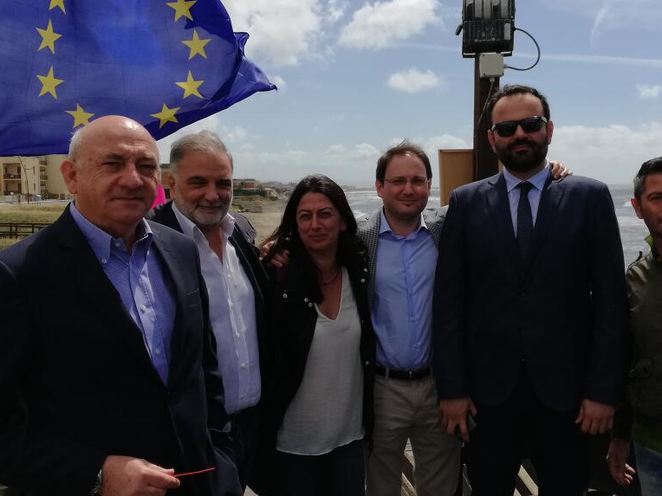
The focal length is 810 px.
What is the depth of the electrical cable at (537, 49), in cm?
369.0
